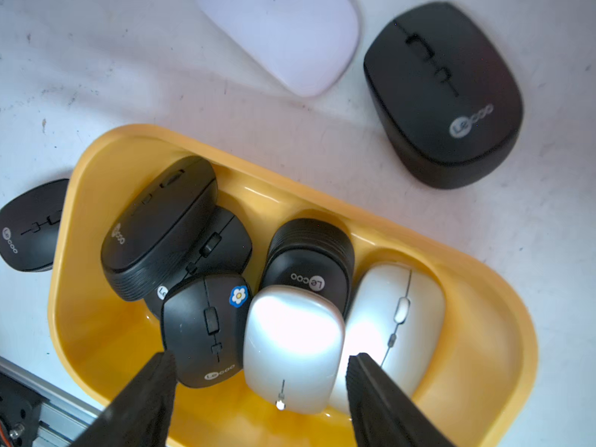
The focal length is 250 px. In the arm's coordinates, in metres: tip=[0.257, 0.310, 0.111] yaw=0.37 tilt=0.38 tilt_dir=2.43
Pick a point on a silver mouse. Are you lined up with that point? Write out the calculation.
Silver mouse: at (292, 343)
Spot straight below the gripper: (286, 304)
Offset right in the picture ≈ 0.004 m
Offset up in the picture ≈ -0.023 m
Picture right, in the arm's axes = (cos(yaw), sin(yaw)) = (cos(0.37), sin(0.37)) = (0.932, 0.362)
Picture up, in the arm's axes = (-sin(yaw), cos(yaw)) = (-0.362, 0.932)
Move = offset right × picture right + offset up × picture up = 0.004 × (0.932, 0.362) + (-0.023) × (-0.362, 0.932) = (0.012, -0.020) m
Target = tip + move = (0.257, 0.310) + (0.012, -0.020) = (0.269, 0.290) m
Distance to move = √(0.012² + (-0.020)²) = 0.023 m
Lined up (within 0.02 m)? 0.023 ≥ 0.02, so no
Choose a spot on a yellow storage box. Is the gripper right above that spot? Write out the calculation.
Yellow storage box: at (93, 311)
Spot straight below the gripper: (286, 304)
Offset right in the picture ≈ -0.137 m
Offset up in the picture ≈ -0.020 m
Picture right, in the arm's axes = (cos(yaw), sin(yaw)) = (cos(0.37), sin(0.37)) = (0.932, 0.362)
Picture up, in the arm's axes = (-sin(yaw), cos(yaw)) = (-0.362, 0.932)
Move = offset right × picture right + offset up × picture up = -0.137 × (0.932, 0.362) + (-0.020) × (-0.362, 0.932) = (-0.120, -0.068) m
Target = tip + move = (0.257, 0.310) + (-0.120, -0.068) = (0.137, 0.242) m
Distance to move = √((-0.120)² + (-0.068)²) = 0.138 m
Lined up (within 0.02 m)? 0.138 ≥ 0.02, so no
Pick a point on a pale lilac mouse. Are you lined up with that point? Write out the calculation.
Pale lilac mouse: at (289, 41)
Spot straight below the gripper: (286, 304)
Offset right in the picture ≈ -0.006 m
Offset up in the picture ≈ 0.154 m
Picture right, in the arm's axes = (cos(yaw), sin(yaw)) = (cos(0.37), sin(0.37)) = (0.932, 0.362)
Picture up, in the arm's axes = (-sin(yaw), cos(yaw)) = (-0.362, 0.932)
Move = offset right × picture right + offset up × picture up = -0.006 × (0.932, 0.362) + 0.154 × (-0.362, 0.932) = (-0.061, 0.141) m
Target = tip + move = (0.257, 0.310) + (-0.061, 0.141) = (0.196, 0.451) m
Distance to move = √((-0.061)² + 0.141²) = 0.154 m
Lined up (within 0.02 m)? 0.154 ≥ 0.02, so no
